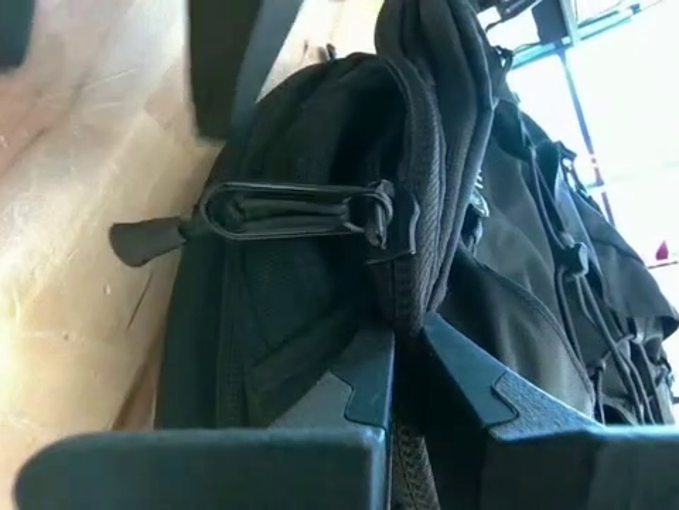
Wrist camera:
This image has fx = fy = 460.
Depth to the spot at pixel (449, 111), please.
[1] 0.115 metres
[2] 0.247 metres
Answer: [1] 0.115 metres
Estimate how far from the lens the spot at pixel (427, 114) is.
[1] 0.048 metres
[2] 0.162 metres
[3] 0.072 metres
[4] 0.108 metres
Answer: [4] 0.108 metres
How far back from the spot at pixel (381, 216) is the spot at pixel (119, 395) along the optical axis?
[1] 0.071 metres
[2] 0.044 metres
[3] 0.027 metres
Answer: [2] 0.044 metres
